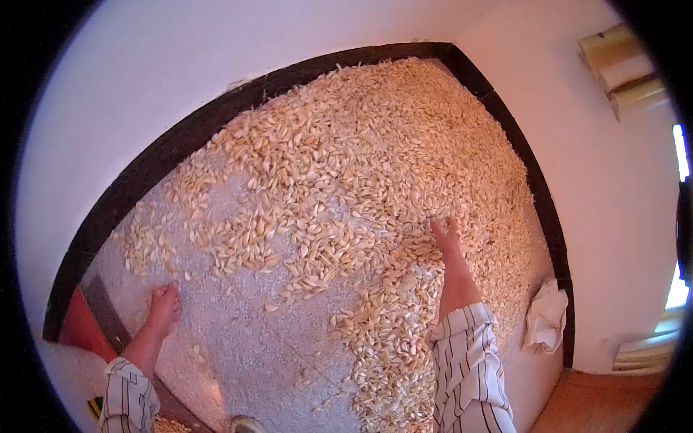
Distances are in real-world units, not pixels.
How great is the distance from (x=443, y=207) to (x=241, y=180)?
513 mm

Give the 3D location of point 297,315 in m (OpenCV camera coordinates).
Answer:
(-0.126, 0.182, 0.440)

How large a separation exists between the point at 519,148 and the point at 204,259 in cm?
121.2

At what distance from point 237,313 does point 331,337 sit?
0.703 feet

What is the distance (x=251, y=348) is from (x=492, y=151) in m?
0.982

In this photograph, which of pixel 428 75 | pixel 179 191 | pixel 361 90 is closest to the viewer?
pixel 179 191

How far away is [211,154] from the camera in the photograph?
401 millimetres

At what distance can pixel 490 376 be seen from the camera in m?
0.191

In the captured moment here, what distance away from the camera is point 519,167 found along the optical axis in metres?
0.808

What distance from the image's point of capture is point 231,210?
41.7 cm

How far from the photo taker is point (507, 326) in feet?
2.245

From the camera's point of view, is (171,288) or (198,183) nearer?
(171,288)

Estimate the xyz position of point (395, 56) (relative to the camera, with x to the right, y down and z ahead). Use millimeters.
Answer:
(136, -602, 583)

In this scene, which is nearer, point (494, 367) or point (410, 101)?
point (494, 367)

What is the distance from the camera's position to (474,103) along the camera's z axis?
744 mm

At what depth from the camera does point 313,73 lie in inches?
17.81

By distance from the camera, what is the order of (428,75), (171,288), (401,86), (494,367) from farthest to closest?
(428,75)
(401,86)
(171,288)
(494,367)

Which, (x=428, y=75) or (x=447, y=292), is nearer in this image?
(x=447, y=292)

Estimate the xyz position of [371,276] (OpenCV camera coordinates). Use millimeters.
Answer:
(38, 107, 511)

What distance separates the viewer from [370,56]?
0.503 meters

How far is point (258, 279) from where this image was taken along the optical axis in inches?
16.55

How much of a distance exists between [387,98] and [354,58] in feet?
0.517

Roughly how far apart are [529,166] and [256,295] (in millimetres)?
1161
